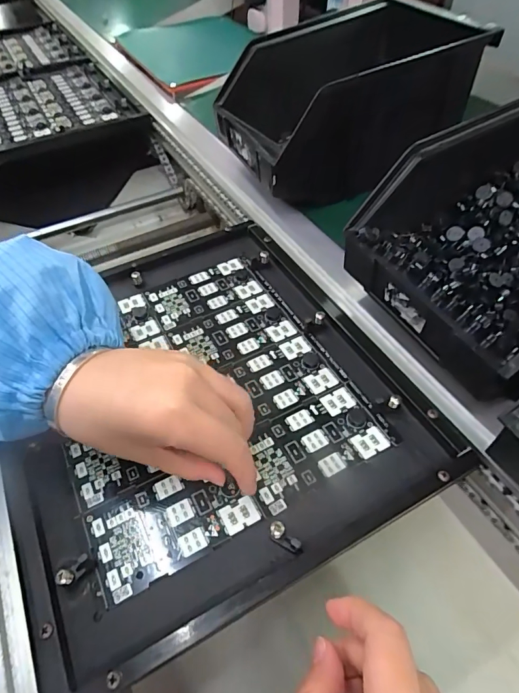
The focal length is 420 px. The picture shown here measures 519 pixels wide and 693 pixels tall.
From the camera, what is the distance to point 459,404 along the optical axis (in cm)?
29.9

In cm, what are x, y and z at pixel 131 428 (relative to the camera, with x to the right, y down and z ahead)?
(-6.5, 4.1, 20.6)

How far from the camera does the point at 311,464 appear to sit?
0.276 metres

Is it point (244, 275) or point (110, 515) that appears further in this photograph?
point (244, 275)

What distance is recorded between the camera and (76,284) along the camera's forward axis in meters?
0.239

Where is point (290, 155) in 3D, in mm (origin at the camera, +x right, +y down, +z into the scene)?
(27, -174, 381)

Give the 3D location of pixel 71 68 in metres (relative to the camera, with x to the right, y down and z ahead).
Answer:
(-0.351, -0.518, 0.748)

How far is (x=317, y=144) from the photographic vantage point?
387mm

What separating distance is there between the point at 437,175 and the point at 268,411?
26.1 cm

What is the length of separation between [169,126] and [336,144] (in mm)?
300

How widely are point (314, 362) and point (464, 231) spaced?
15.8 centimetres

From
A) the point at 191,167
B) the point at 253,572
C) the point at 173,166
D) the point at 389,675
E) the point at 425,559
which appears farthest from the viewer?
the point at 173,166

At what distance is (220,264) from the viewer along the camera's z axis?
0.398m

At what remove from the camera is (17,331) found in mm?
210

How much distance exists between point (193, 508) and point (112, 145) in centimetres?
56.5

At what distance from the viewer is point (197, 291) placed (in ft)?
1.233

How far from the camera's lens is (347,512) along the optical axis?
0.826 feet

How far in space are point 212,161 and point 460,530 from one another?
0.482 metres

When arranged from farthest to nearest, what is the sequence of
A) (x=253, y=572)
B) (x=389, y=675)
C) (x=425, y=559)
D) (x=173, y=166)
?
(x=173, y=166) > (x=425, y=559) > (x=253, y=572) > (x=389, y=675)

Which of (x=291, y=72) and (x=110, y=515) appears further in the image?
(x=291, y=72)

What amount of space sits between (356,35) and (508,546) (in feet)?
1.706

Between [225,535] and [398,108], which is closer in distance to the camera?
[225,535]

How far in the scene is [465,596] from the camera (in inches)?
12.87
